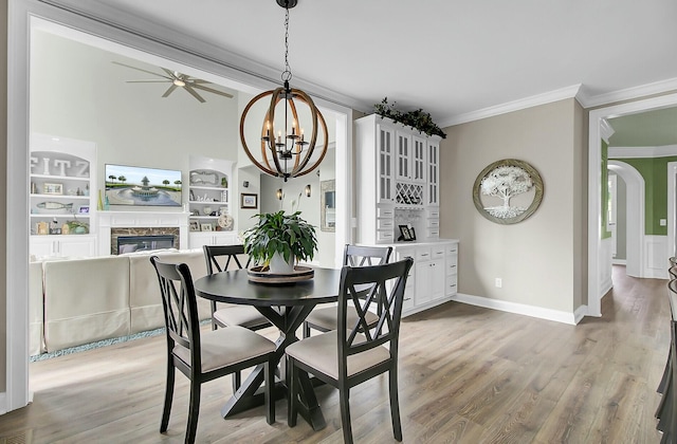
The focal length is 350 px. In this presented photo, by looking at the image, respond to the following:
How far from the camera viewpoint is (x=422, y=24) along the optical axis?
2.60 meters

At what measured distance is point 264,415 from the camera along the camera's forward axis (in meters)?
2.06

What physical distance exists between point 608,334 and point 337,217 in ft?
9.99

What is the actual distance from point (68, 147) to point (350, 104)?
19.1 ft

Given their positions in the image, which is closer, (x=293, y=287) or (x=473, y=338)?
(x=293, y=287)

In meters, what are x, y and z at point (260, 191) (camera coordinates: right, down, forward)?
(-2.17, -0.84, 9.87)

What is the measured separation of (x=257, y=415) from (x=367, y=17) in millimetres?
2715

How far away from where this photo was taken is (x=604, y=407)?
85.4 inches

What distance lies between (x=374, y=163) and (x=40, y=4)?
10.0 ft

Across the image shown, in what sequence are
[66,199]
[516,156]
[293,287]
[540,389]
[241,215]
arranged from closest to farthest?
[293,287]
[540,389]
[516,156]
[66,199]
[241,215]

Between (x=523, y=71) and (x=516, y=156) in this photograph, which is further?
(x=516, y=156)

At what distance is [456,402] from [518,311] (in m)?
2.47

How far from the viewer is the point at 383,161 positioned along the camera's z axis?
13.9ft

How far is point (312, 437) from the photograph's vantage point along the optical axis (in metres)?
1.86

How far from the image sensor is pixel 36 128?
20.9ft

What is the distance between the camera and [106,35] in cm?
246

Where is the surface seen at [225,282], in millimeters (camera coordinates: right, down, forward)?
(-678, 366, 2123)

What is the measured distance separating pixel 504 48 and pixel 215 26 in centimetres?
232

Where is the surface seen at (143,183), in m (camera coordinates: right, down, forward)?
(-4.11, -0.81, 7.43)

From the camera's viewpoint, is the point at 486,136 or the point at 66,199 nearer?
the point at 486,136

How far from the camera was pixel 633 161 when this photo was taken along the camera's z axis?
6.84 metres

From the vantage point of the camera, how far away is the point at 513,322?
12.7 feet

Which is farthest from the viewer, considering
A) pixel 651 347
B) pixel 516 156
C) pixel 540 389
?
pixel 516 156
